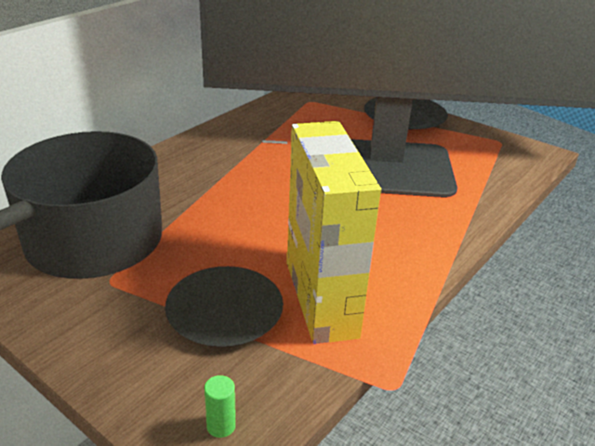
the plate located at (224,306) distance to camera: 75.6 centimeters
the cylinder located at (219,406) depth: 57.8 centimeters
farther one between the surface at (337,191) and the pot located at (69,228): The pot located at (69,228)
